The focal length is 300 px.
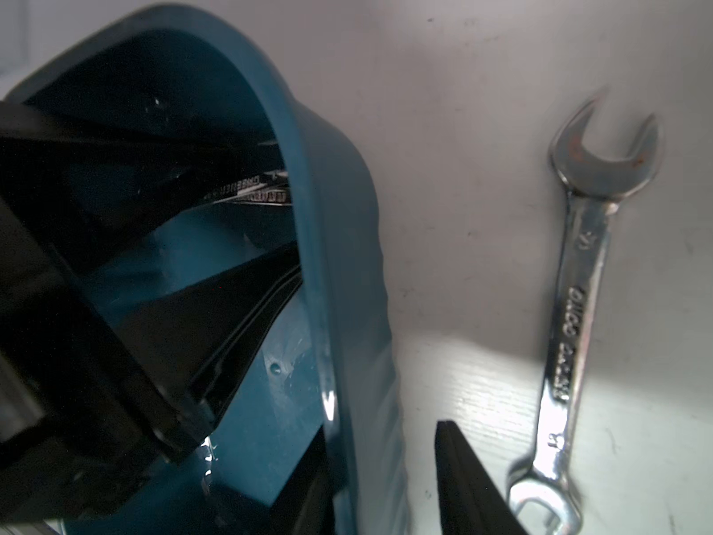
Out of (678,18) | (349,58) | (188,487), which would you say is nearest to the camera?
(678,18)

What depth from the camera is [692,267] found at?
8.3cm

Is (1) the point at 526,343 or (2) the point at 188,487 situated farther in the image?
(2) the point at 188,487

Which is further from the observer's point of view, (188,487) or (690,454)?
(188,487)

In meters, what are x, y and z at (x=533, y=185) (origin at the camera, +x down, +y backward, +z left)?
(-0.026, -0.099, -0.061)

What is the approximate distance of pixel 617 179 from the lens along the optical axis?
86mm

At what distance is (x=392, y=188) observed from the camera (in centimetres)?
12.1

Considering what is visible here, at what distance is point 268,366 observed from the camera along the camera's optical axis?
0.164 meters

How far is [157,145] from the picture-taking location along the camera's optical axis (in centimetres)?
11.2

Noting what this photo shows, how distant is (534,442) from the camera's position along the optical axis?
112mm

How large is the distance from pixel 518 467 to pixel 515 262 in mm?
78

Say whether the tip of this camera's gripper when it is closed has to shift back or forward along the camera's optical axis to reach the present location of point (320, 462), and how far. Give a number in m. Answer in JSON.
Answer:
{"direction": "back", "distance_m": 0.019}

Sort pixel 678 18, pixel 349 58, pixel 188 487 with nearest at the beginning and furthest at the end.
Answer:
pixel 678 18
pixel 349 58
pixel 188 487

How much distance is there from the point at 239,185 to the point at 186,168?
22 mm

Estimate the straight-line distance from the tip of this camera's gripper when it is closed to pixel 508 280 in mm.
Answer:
67

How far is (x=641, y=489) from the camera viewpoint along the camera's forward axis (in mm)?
97

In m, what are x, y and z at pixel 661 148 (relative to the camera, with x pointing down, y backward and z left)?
(-0.033, -0.082, -0.091)

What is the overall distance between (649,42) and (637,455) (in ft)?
0.408

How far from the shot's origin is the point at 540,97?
0.094 m

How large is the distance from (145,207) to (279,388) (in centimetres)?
10.0

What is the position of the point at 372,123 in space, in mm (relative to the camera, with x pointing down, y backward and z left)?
(-54, -121, -7)

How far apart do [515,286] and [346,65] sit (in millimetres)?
106

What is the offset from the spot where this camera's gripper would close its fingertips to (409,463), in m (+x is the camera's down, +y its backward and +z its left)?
(0.035, -0.043, -0.016)

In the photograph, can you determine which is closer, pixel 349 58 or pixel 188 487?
pixel 349 58

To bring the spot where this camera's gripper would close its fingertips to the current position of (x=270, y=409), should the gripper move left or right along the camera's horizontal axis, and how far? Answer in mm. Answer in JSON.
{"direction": "left", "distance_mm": 55}

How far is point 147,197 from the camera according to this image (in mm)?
124

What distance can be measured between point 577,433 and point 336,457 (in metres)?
0.094
